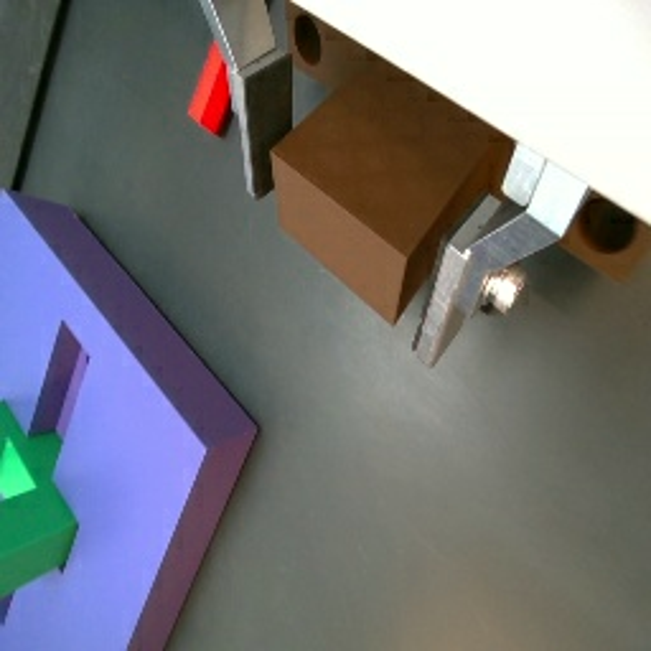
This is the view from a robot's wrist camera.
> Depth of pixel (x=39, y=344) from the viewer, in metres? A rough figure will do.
0.27 metres
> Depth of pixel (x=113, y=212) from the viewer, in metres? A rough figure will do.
0.32 metres
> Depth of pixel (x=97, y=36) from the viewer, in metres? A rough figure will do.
0.33 metres
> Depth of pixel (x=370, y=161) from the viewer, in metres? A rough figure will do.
0.14 metres
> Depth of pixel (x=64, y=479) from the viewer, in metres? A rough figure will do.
0.26 metres
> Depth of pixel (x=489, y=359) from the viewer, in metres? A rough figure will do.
0.20 metres
